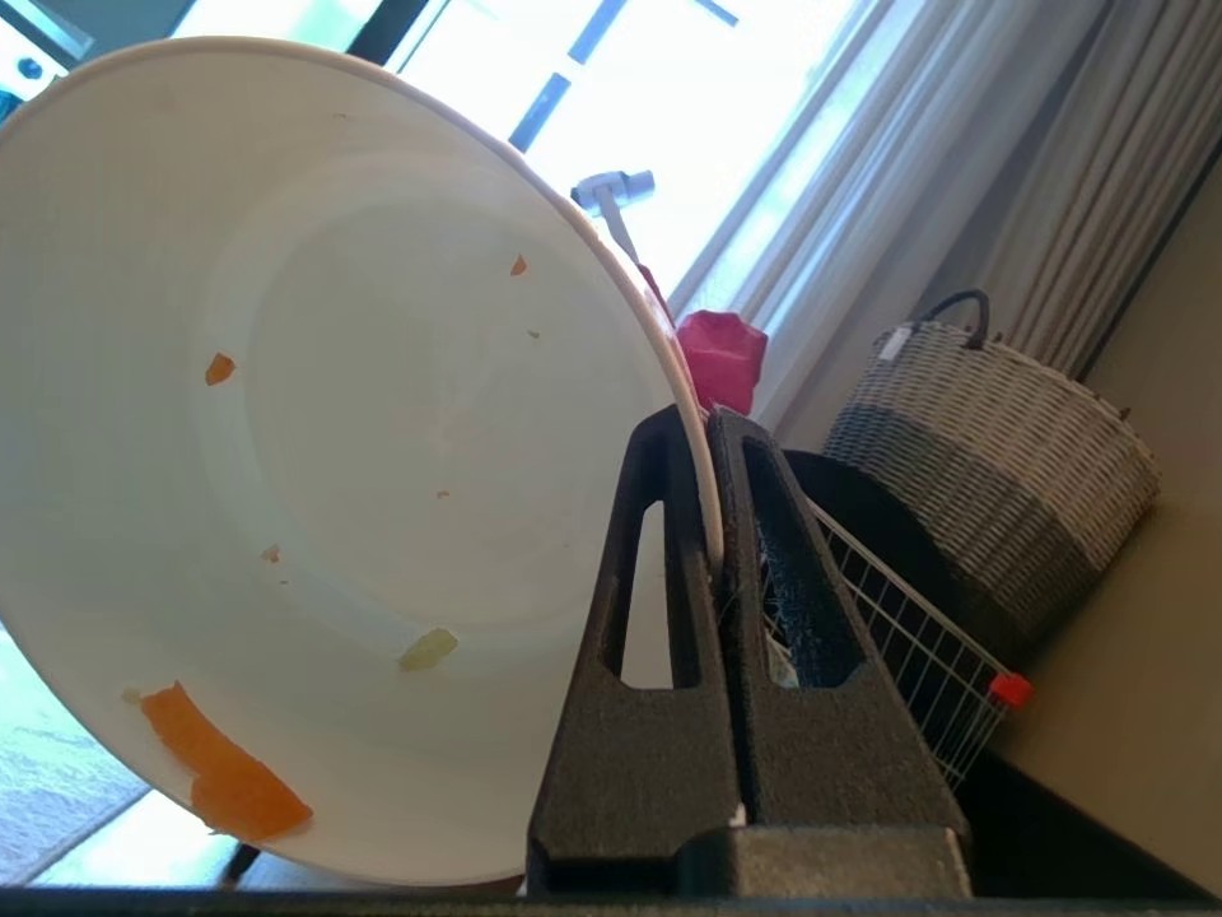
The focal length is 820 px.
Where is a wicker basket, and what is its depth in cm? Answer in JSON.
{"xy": [1008, 456], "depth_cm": 93.9}
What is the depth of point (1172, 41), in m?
1.257
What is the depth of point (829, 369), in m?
1.276
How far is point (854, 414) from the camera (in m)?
1.071
